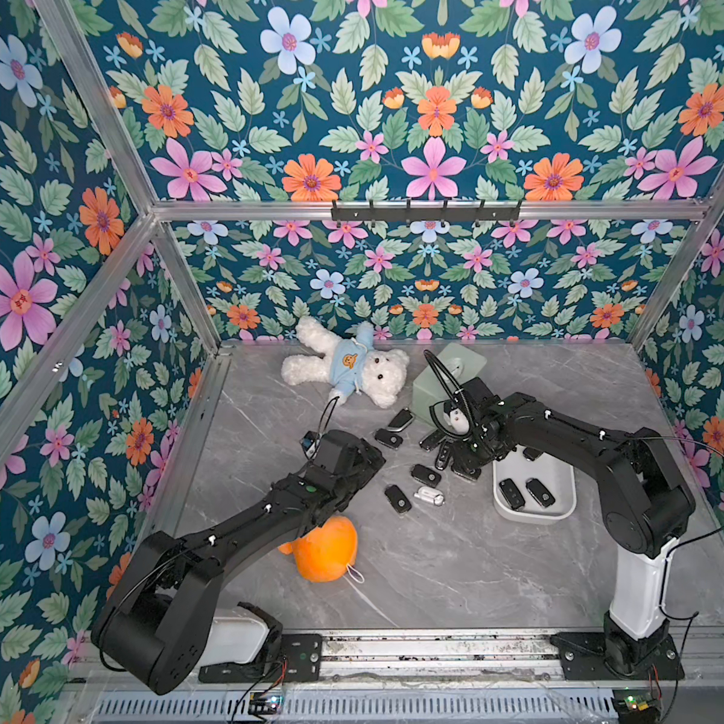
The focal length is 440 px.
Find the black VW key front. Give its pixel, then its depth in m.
(400, 504), 0.919 m
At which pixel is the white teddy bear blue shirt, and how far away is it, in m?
(355, 366), 1.067 m
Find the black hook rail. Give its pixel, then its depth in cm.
(446, 214), 93.4 cm
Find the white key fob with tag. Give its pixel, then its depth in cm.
(436, 497), 93.1 cm
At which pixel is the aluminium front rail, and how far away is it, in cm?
(448, 657), 76.2 cm
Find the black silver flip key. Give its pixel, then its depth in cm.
(404, 419), 104.7 cm
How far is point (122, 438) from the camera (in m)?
0.895
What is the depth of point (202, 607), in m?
0.431
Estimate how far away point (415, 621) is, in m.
0.797
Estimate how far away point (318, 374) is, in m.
1.091
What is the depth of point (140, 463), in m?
0.956
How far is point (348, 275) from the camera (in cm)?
109.9
